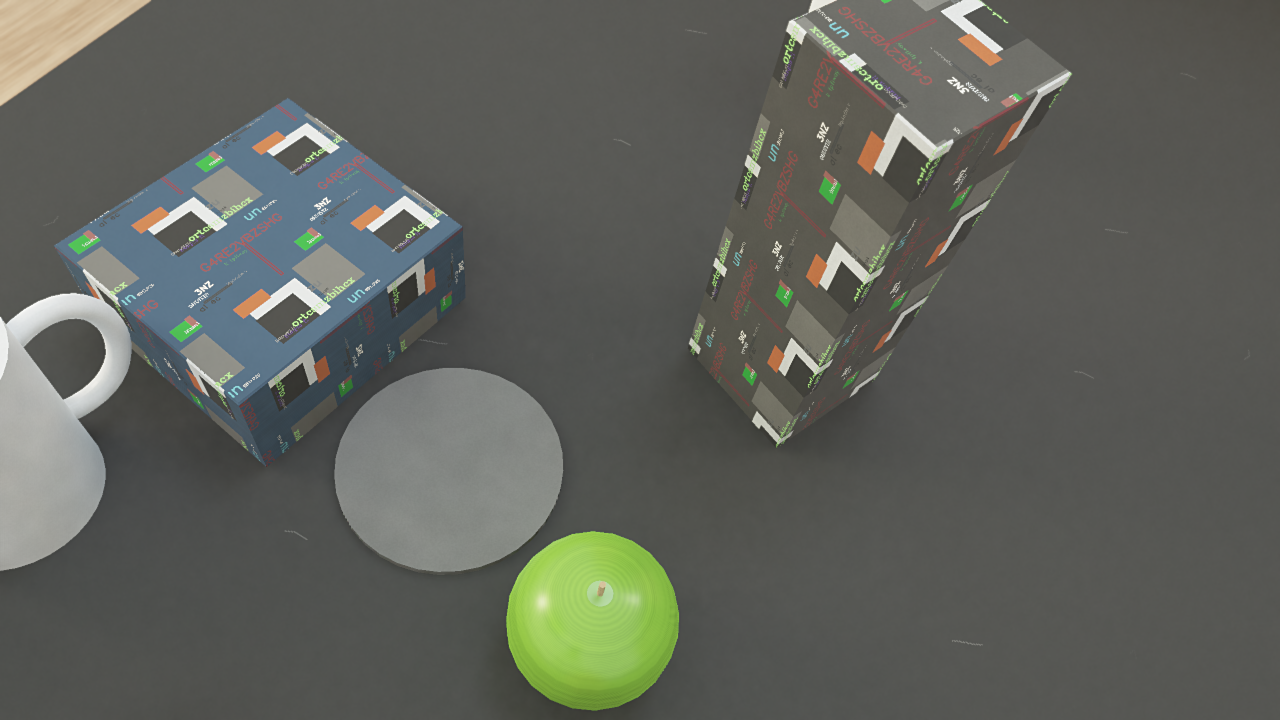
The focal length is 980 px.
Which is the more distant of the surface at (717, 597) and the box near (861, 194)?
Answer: The surface at (717, 597)
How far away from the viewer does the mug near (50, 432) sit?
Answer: 15.0 in
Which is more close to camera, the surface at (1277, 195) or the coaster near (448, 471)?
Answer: The coaster near (448, 471)
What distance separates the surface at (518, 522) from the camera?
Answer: 17.5 in
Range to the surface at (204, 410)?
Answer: 17.9 in
